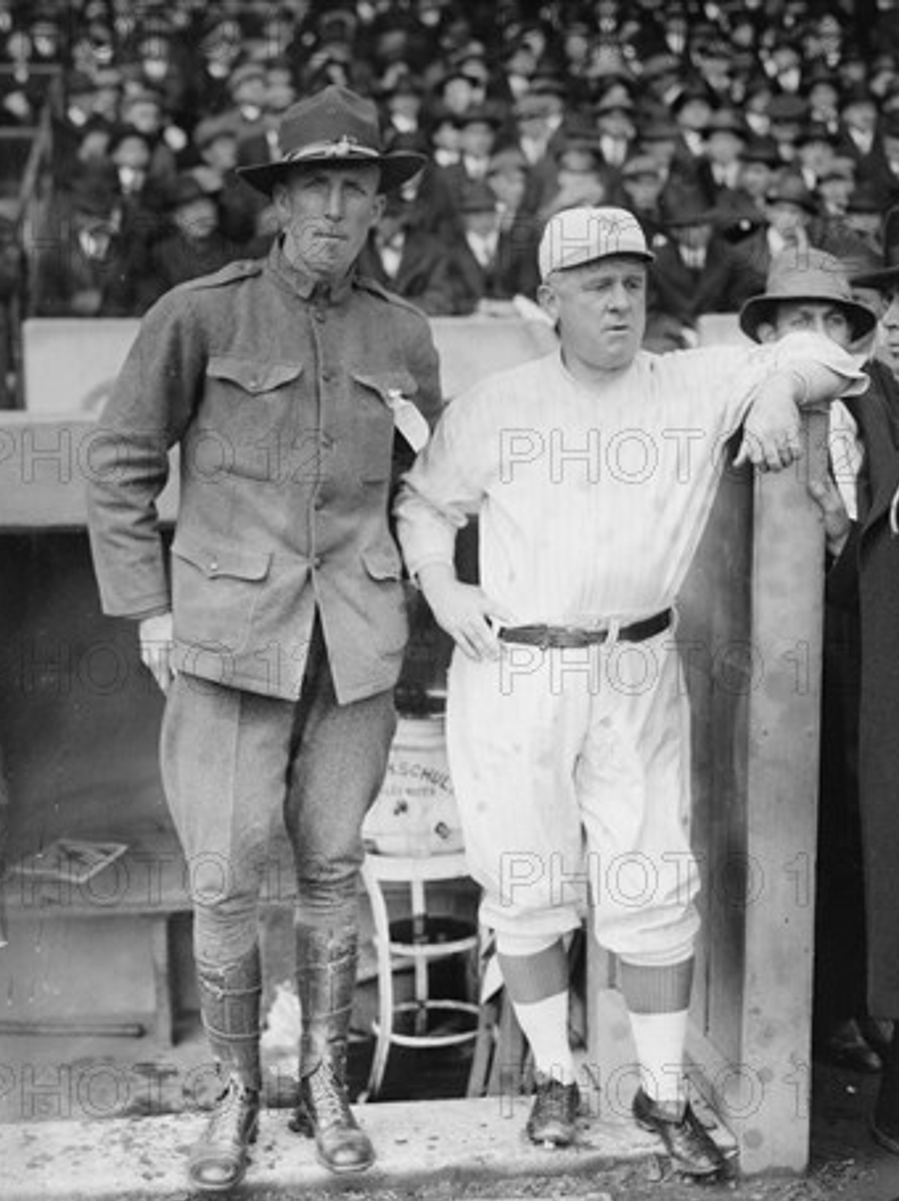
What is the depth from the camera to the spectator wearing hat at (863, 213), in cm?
1035.2
